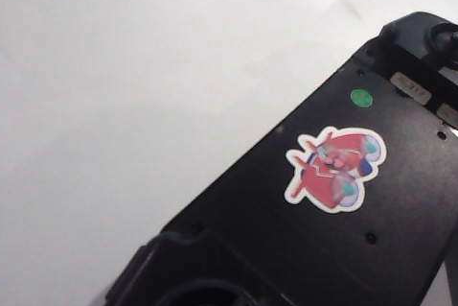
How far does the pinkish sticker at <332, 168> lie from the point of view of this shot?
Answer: around 0.175 m
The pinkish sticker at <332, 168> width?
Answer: around 0.036 m
